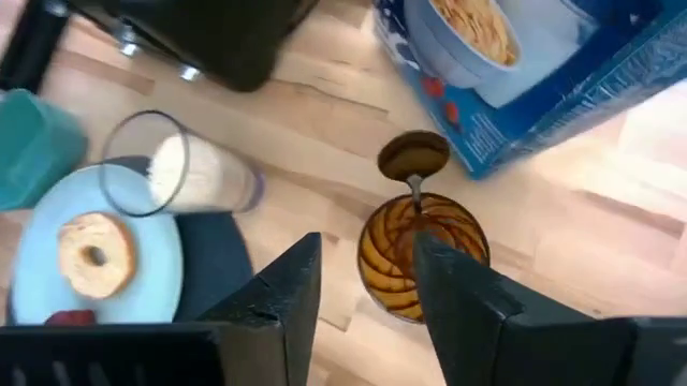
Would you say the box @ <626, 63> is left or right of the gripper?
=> right
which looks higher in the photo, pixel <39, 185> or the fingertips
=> pixel <39, 185>
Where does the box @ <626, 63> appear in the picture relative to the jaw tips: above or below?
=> above
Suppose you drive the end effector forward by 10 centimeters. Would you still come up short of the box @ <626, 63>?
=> no
